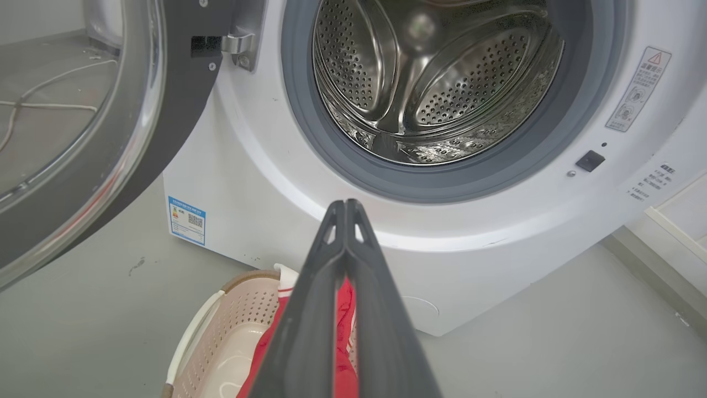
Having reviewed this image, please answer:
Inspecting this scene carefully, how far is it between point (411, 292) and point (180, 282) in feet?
1.440

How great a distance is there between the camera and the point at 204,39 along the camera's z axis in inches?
9.64

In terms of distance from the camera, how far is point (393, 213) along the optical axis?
0.416 m

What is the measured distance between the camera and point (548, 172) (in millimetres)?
331

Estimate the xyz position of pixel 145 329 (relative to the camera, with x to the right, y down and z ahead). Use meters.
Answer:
(-0.346, 0.234, 0.445)

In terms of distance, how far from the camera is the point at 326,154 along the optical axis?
0.374 meters

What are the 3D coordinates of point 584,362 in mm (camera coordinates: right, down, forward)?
(657, 482, 726)

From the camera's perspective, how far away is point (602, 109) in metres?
0.276

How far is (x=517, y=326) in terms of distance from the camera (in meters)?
0.735

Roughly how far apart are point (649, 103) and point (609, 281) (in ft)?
3.930

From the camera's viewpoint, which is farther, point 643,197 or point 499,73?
point 499,73

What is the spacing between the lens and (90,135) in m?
0.201

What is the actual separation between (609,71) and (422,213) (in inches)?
10.28

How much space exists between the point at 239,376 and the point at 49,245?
0.384 meters

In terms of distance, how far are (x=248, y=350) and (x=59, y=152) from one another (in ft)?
1.355

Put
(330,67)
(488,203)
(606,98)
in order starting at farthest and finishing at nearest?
(330,67), (488,203), (606,98)

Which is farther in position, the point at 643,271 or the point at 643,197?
the point at 643,271

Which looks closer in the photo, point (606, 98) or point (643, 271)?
point (606, 98)

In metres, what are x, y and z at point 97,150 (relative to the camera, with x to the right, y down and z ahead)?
(-0.186, -0.030, 0.193)

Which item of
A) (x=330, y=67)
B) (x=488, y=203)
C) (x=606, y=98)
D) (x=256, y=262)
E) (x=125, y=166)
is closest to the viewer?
(x=125, y=166)

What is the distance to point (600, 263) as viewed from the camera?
113.8 cm

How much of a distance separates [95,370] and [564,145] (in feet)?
2.331

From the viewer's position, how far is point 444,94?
67.7 centimetres
